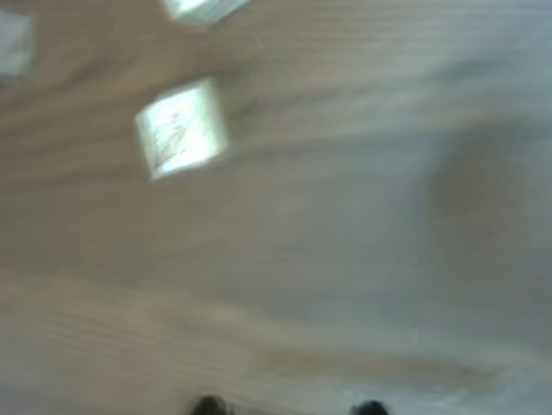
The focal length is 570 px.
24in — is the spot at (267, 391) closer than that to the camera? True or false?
True.
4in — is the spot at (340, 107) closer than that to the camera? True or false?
False.
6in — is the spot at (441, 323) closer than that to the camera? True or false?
False.
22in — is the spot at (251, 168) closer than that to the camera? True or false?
True.
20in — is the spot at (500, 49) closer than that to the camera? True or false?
True.
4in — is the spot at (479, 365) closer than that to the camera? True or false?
False.
